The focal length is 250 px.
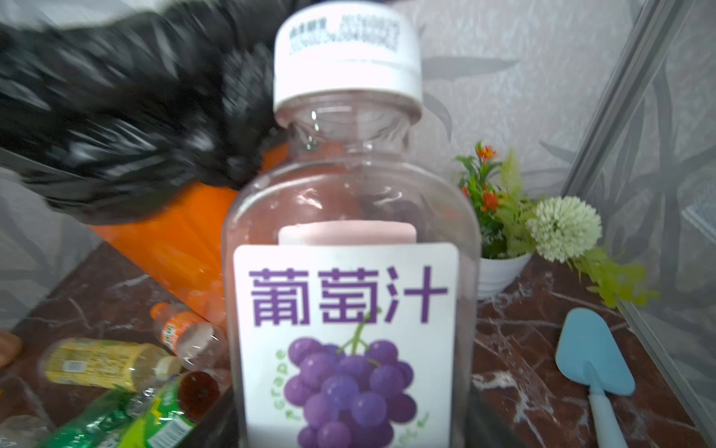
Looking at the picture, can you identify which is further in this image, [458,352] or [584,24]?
[584,24]

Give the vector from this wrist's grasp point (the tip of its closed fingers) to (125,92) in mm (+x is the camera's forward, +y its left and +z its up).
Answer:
(12, 94, 104)

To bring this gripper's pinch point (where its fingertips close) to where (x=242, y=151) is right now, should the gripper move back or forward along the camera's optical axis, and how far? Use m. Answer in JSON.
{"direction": "forward", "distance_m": 0.047}

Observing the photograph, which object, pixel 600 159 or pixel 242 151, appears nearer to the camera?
pixel 242 151

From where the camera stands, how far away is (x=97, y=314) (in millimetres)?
513

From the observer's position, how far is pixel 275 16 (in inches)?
6.36

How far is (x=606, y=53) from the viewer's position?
37.2cm

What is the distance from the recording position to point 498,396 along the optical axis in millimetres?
309

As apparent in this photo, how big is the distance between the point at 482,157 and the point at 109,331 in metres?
0.70

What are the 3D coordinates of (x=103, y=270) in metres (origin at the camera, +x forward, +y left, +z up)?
(0.603, 0.589, -0.100)

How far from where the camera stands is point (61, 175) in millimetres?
135

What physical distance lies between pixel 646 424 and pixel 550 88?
1.423 ft

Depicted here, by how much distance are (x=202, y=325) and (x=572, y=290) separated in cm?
57.1

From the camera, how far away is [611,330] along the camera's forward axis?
33.7 cm

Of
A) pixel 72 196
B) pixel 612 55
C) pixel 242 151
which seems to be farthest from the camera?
pixel 612 55

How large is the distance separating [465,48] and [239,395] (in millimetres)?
493

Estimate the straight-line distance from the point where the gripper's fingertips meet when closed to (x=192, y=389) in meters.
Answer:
0.28

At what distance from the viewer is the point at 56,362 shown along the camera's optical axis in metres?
0.38

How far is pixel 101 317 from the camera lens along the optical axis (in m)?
0.51

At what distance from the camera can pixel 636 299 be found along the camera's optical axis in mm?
257

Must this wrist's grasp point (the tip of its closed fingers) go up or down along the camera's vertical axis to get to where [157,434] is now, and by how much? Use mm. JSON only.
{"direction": "down", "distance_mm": 146}

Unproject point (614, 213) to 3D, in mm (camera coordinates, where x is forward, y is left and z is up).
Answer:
(430, -456, 20)

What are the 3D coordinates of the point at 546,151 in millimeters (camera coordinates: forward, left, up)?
(479, -376, 132)

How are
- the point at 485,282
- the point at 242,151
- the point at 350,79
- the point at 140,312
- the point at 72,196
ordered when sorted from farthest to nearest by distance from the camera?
1. the point at 140,312
2. the point at 485,282
3. the point at 72,196
4. the point at 242,151
5. the point at 350,79

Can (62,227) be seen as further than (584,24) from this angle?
Yes

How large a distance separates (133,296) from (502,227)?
2.299 ft

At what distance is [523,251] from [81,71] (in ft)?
1.25
